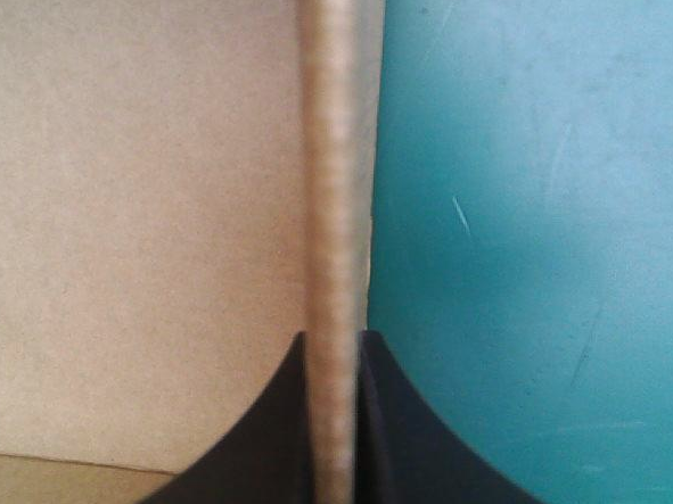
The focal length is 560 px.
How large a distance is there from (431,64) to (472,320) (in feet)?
0.248

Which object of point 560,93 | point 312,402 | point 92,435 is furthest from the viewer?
point 92,435

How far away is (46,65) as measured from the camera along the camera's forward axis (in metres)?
0.168

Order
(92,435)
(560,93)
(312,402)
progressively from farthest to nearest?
(92,435) → (560,93) → (312,402)

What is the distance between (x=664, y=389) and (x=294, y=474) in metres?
0.137

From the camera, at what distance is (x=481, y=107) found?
0.505 feet

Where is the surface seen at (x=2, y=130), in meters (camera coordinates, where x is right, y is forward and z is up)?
(-0.105, 0.176, 0.038)

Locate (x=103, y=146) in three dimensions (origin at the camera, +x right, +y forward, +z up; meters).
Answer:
(-0.072, 0.172, 0.033)

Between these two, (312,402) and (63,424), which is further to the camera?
(63,424)

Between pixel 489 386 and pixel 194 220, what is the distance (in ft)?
0.339

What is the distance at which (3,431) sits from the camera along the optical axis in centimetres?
20.7

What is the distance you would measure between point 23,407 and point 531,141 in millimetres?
191

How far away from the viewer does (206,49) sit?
0.158 metres

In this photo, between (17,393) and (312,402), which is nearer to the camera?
(312,402)

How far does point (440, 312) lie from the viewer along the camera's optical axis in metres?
0.171

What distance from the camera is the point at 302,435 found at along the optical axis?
81mm

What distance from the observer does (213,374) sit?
18.6 centimetres

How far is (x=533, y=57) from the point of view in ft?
0.487

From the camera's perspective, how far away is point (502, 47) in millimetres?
149

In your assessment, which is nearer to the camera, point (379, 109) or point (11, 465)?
point (379, 109)

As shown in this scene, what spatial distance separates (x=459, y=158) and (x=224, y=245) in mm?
75

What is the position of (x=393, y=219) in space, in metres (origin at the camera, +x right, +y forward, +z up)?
(0.017, 0.166, 0.010)
